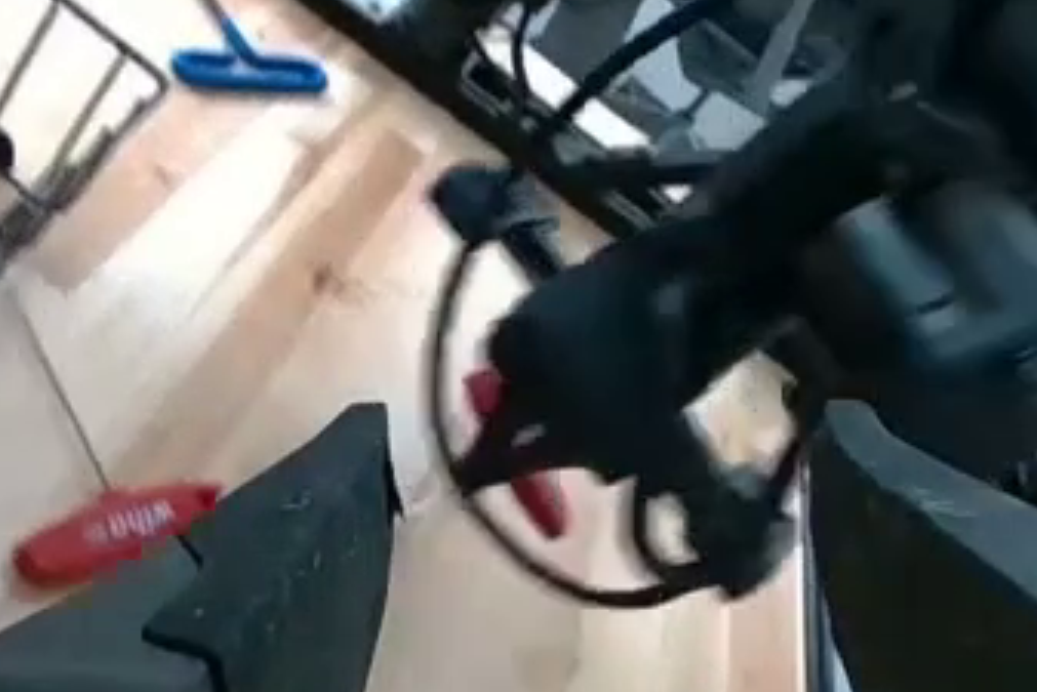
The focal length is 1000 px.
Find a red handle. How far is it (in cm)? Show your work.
Position in the image: (136, 518)
Edge pixels: (22, 577), (198, 483)
Size in the image = sqrt((198 - 22)^2 + (577 - 483)^2) = 200 px
Actual size ≈ 6.8 cm
Distance from the camera = focal length * actual size / size in the image = 1000 * 6.8 / 200 = 34.0 cm
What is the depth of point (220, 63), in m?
0.56
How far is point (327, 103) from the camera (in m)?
0.61
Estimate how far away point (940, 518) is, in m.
0.08
